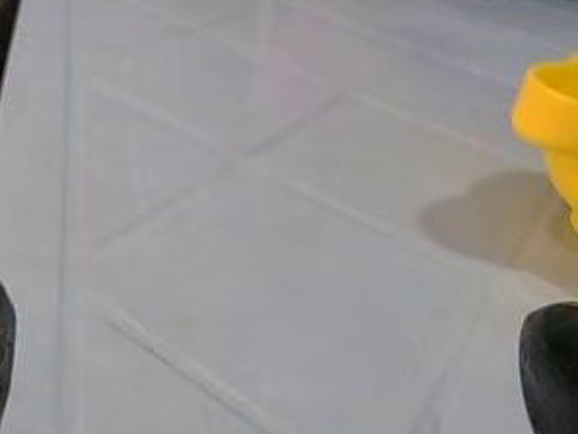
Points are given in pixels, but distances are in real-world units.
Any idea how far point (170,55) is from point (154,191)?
~14.0 centimeters
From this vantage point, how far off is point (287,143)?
Roughly 31.7 centimeters from the viewpoint.
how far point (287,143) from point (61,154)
9.0 centimeters or so.
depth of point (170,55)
Close to 38.2 centimeters.
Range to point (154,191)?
I'd say 26.1 centimeters.
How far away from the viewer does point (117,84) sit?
33.7 centimeters, roughly.
